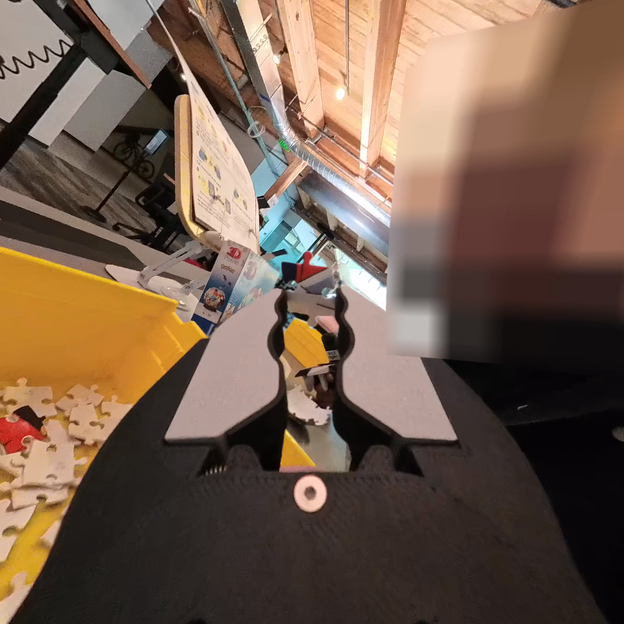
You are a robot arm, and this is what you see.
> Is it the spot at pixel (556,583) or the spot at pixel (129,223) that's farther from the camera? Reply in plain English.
Comparing the spot at pixel (556,583) with the spot at pixel (129,223), the object at greater depth is the spot at pixel (129,223).
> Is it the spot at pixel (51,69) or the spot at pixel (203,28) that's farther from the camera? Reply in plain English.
Comparing the spot at pixel (51,69) with the spot at pixel (203,28), the object at greater depth is the spot at pixel (203,28).
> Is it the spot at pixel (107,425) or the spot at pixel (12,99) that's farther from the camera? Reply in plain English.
Comparing the spot at pixel (107,425) with the spot at pixel (12,99), the object at greater depth is the spot at pixel (12,99).
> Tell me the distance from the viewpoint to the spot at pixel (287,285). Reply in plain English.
The spot at pixel (287,285) sits 13 cm from the camera.
